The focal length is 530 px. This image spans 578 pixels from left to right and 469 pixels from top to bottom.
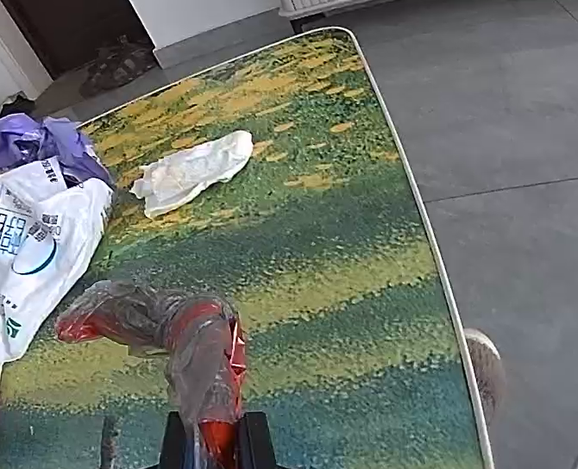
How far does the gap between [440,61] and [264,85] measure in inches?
42.63

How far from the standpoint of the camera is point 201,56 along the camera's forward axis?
6.463 ft

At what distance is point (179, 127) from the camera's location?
361 millimetres

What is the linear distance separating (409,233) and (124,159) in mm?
229

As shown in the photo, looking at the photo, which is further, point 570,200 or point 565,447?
point 570,200

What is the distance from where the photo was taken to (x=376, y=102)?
288 millimetres

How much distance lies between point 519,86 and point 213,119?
99.1 cm

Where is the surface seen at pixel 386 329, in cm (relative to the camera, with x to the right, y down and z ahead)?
(3.3, 3.1, 17.1)

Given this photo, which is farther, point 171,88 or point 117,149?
point 171,88

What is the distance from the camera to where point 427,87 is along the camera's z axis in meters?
1.226

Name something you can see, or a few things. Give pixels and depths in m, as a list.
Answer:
- table (394,229): 0.205 m

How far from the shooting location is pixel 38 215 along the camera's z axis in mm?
245

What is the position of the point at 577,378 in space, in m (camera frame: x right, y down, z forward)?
(0.371, 0.167, 0.582)

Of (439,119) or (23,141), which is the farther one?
(439,119)

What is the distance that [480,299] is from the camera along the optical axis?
727 mm

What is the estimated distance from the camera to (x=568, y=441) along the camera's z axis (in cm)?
52.8

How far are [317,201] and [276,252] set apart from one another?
3.3 centimetres

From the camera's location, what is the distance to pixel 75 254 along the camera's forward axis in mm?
248
